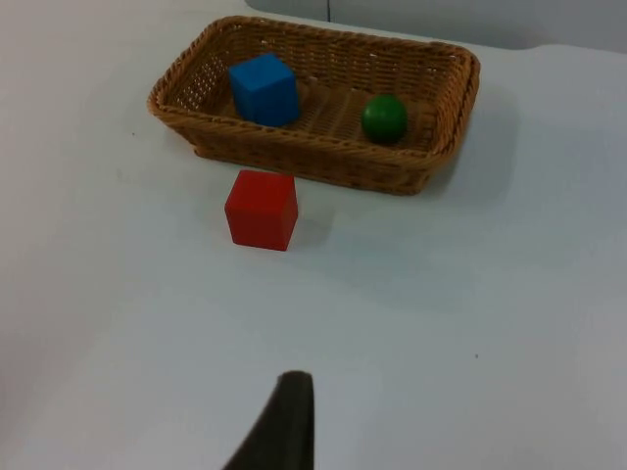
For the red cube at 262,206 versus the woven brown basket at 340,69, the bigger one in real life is the woven brown basket.
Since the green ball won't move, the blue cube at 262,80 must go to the right in the image to meet it.
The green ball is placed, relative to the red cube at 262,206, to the right in this shot.
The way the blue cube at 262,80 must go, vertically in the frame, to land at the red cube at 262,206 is down.
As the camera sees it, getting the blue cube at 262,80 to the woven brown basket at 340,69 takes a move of 3.1 inches right, 1.3 inches up and 2.8 inches forward.
